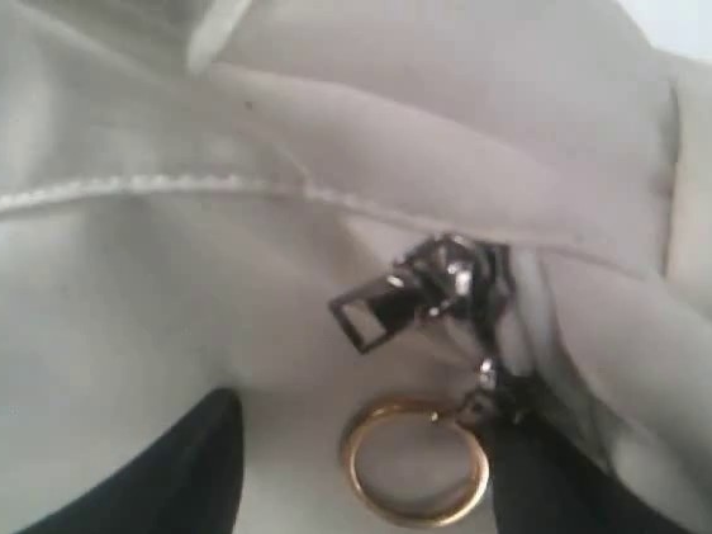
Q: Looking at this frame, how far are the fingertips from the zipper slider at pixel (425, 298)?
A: Around 3.8 centimeters
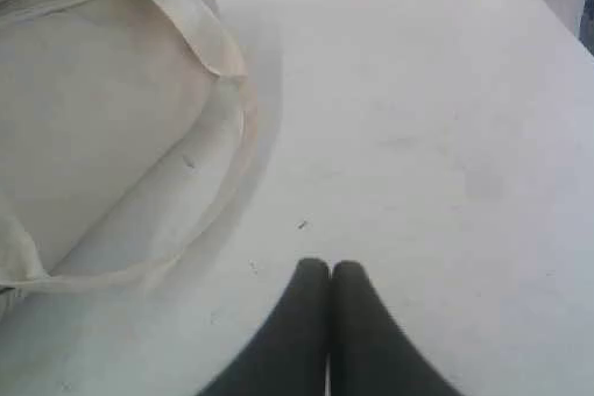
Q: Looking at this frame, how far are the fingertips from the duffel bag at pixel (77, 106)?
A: Around 26.8 centimeters
